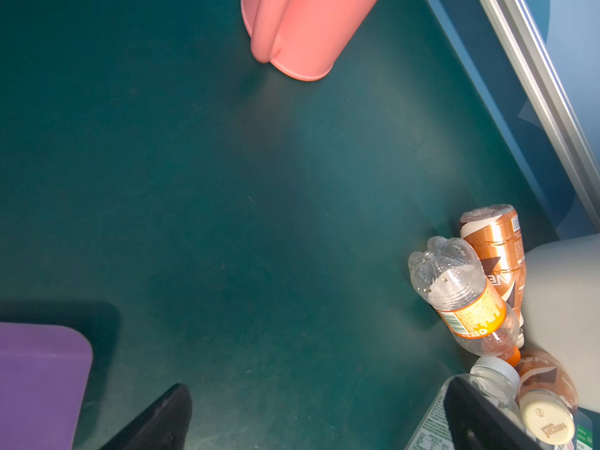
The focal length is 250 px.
Prompt: Let me check the distance from the pink watering can at (303, 35) to the point at (74, 270). (in inches) Roughly is fine.
Response: 8 inches

Prompt: What's the z-distance of the pink watering can at (303, 35) from the camera? (in inches) Roughly is fine.
Response: 8 inches

Prompt: I'm trying to figure out if the point at (376, 35) or the bottles at (463, 300) is closer to the camera. Which?
Response: The bottles at (463, 300)

